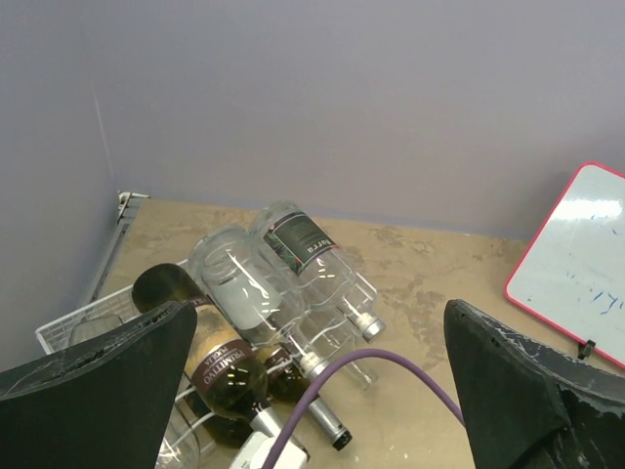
The span of the dark label at (297, 238) from edge to edge is 2.7 inches.
The distance between the camera and the wine bottle at (288, 383) comes out to 22.3 inches.
